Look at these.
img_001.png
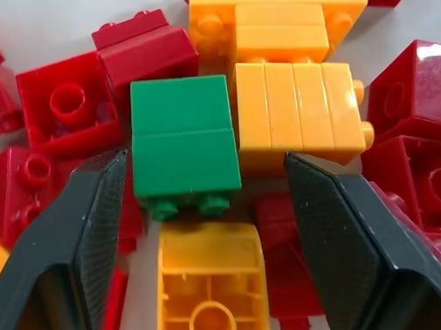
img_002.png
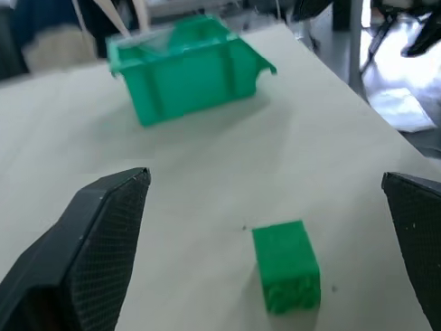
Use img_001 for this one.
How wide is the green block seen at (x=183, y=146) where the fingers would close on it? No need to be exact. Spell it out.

Three centimetres

